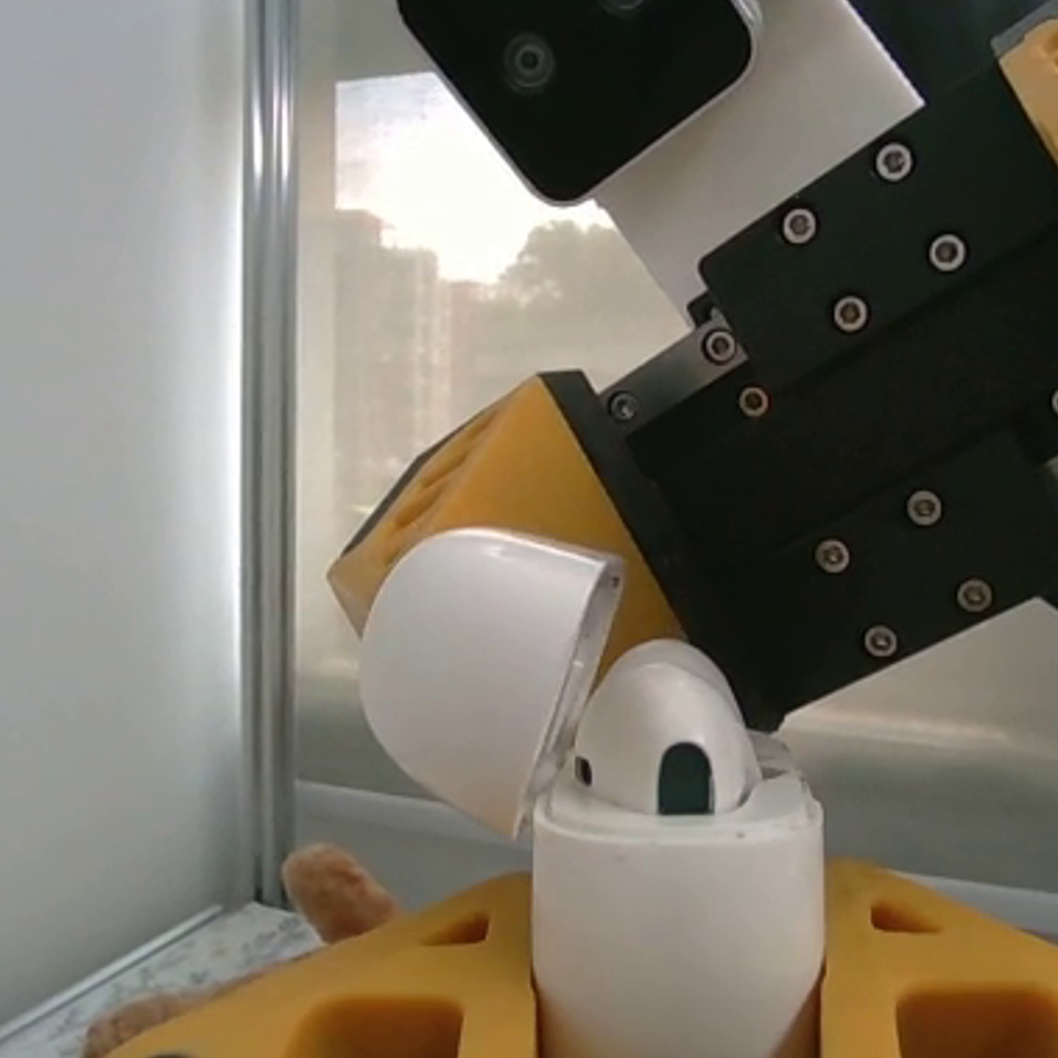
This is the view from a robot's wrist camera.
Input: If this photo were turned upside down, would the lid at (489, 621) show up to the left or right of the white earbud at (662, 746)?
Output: right
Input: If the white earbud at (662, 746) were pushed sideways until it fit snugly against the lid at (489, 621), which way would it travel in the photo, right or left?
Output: left
